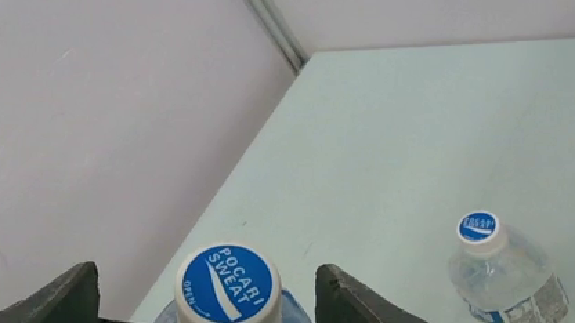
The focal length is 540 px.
Is the small bottle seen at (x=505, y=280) too far for the gripper's fingertips, given they can travel 10 cm at most? Write 1 for yes and 0 for no.
=> 1
Someone wants to drag the small bottle to the white cap seen at (x=225, y=282). Do they drag it right or left in the picture?
=> Left
to bring the small bottle to the white cap seen at (x=225, y=282), closer to camera or farther from camera?
=> Closer
